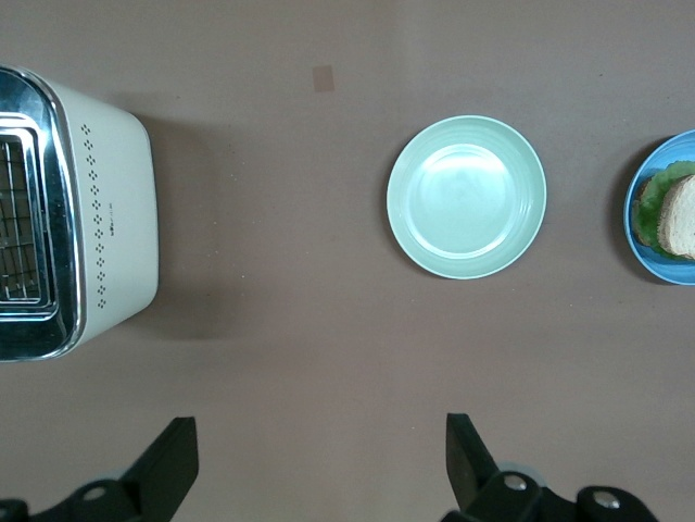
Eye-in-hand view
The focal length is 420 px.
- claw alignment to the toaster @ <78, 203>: left by 22.2 centimetres and up by 9.8 centimetres
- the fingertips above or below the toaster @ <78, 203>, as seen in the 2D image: below
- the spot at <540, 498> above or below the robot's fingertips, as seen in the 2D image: below
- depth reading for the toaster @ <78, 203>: 35.5 centimetres
